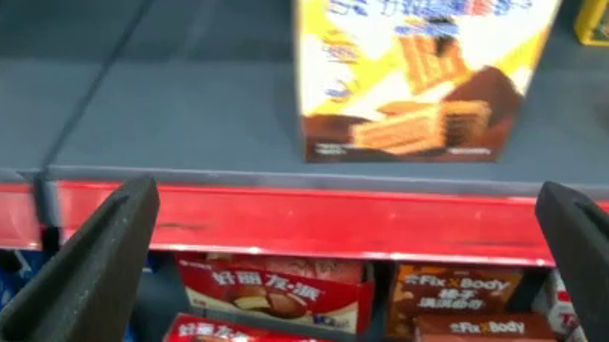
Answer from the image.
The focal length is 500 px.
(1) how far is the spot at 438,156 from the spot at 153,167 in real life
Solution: around 16.8 cm
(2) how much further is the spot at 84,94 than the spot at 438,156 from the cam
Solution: around 6.5 cm
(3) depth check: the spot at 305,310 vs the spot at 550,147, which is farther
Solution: the spot at 305,310
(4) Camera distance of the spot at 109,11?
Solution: around 45.5 cm
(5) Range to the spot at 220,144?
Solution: around 31.2 cm
